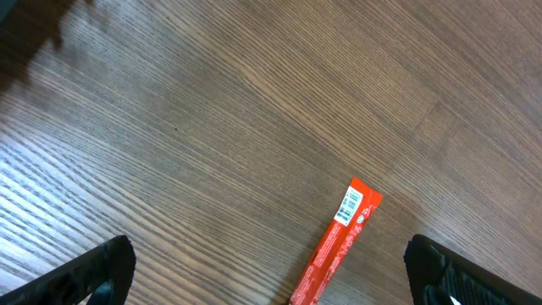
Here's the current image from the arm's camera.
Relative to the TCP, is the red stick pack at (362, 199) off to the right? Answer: Yes.
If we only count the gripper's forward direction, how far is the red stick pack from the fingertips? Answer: Measured along the approach axis, the fingertips are short of the red stick pack by 13.8 cm.
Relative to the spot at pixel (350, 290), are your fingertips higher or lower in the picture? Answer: The fingertips are higher in the picture.
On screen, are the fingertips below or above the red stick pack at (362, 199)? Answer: The fingertips appear below the red stick pack at (362, 199) in the photo.
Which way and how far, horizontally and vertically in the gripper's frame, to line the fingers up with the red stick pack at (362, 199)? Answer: The in-plane displacement from the gripper axis to the red stick pack at (362, 199) amounts to 8.3 cm right and 7.7 cm down.
